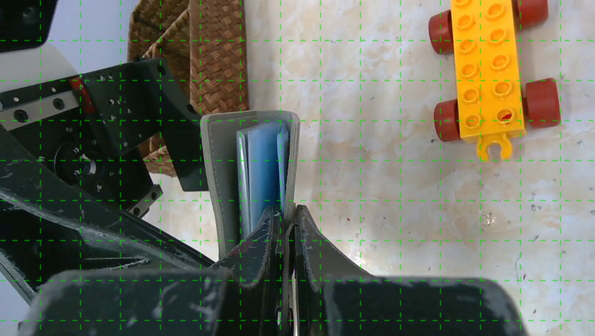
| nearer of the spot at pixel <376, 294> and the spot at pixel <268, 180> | The spot at pixel <376, 294>. |
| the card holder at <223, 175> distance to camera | 5 inches. |
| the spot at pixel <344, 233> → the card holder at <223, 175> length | 6 inches. |
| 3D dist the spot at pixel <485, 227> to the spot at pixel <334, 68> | 7 inches. |
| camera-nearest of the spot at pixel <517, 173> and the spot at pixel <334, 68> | The spot at pixel <517, 173>. |
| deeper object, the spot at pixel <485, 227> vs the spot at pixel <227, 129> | The spot at pixel <485, 227>. |
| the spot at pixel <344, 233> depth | 10 inches. |
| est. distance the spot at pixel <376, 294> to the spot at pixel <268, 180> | 4 inches. |
